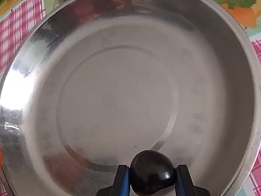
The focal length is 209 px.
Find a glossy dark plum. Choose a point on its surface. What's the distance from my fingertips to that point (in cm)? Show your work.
Where the fingertips would meet: at (151, 175), depth ≈ 12.9 cm
Glossy dark plum: at (153, 177), depth ≈ 10.9 cm
Forward = object depth − fingertip depth = 10.9 − 12.9 = -2.0 cm
Right of the fingertips ≈ 0.1 cm
Down from the fingertips ≈ -0.4 cm
Distance = √(forward² + right² + down²) = √((-2.0)² + 0.1² + (-0.4)²) = 2.0 cm
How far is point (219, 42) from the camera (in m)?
0.15
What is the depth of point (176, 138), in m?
0.16
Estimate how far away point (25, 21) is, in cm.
24.6
